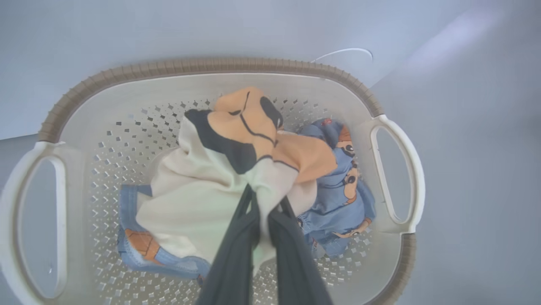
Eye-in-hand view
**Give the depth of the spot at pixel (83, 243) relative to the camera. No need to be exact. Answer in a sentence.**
From where the picture was taken, the spot at pixel (83, 243) is about 16 cm away.

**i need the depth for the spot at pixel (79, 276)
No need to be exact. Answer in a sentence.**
Measured from the camera, the spot at pixel (79, 276) is 15 cm away.

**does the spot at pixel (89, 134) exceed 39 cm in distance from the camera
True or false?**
False.

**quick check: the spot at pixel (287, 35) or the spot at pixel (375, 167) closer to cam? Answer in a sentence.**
Measured from the camera, the closer of the spot at pixel (287, 35) and the spot at pixel (375, 167) is the spot at pixel (287, 35).

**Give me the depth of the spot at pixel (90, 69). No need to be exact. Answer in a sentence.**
From the look of it, the spot at pixel (90, 69) is 17 cm from the camera.

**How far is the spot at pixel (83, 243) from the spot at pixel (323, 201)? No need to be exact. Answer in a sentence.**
The straight-line distance between the spot at pixel (83, 243) and the spot at pixel (323, 201) is 21 cm.

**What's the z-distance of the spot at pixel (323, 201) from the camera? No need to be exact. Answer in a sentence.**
The z-distance from the camera to the spot at pixel (323, 201) is 21 cm.

